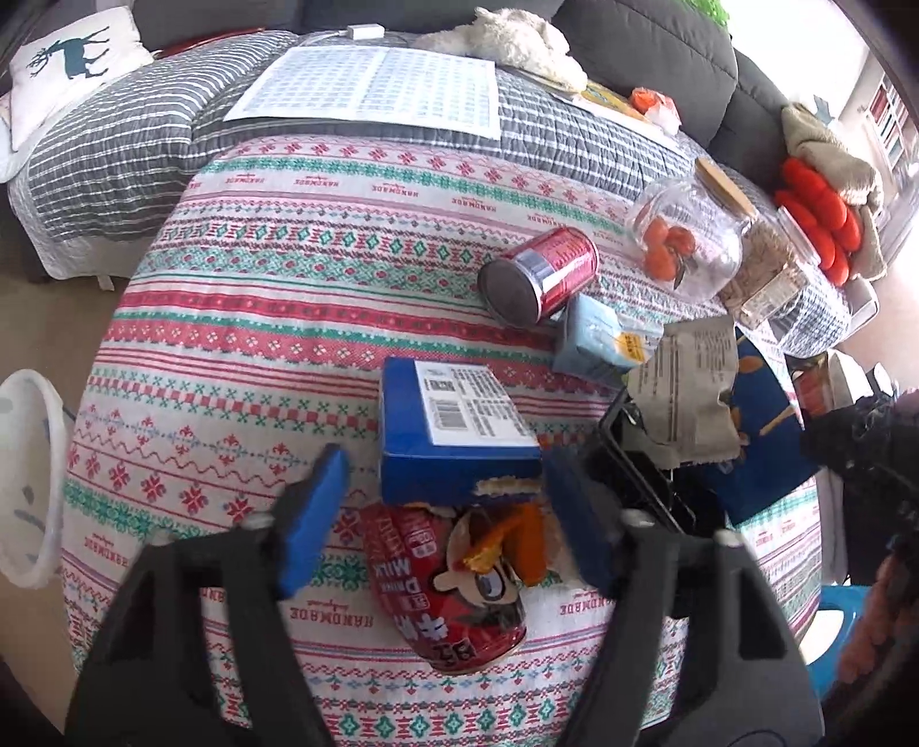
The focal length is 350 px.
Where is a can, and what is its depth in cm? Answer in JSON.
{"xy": [531, 281], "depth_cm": 19.9}
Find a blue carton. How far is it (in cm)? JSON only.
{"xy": [454, 442], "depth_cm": 11.8}
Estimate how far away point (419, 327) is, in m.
0.221
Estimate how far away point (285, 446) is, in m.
0.169
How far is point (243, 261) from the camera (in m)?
0.216
